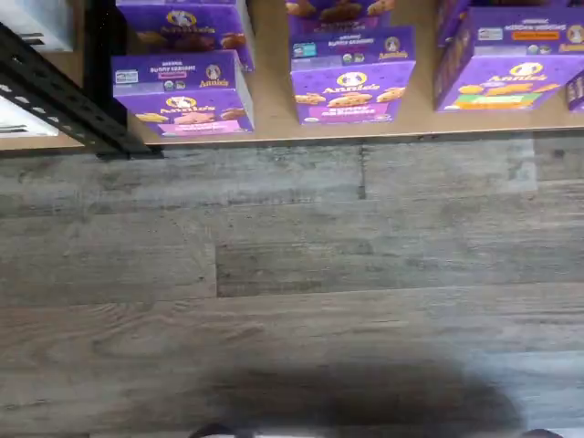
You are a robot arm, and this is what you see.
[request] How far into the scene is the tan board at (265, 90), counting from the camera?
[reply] About 81.9 cm.
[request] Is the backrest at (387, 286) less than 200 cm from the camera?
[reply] I don't see any backrest in this image.
